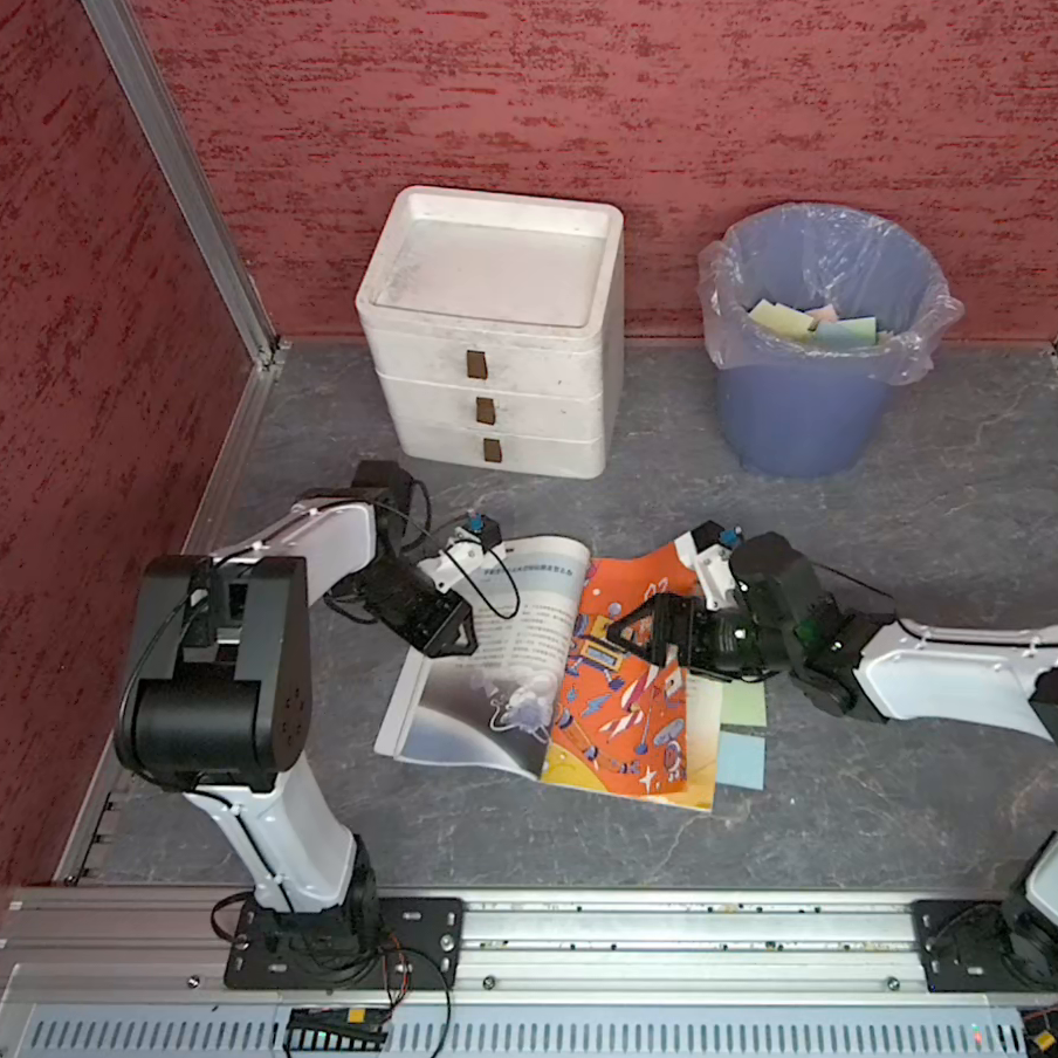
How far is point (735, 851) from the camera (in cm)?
80.9
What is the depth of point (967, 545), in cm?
102.8
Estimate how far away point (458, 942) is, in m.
0.753
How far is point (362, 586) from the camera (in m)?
0.778
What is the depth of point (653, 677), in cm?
88.0
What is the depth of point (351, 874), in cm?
65.7
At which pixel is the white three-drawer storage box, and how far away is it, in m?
(499, 342), 0.908 m
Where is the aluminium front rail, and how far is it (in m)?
(549, 950), 0.766 m
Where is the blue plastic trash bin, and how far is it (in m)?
(812, 354), 0.845 m
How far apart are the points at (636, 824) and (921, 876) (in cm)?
27.2
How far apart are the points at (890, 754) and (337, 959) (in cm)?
54.2
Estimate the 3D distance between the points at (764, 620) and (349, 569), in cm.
34.6
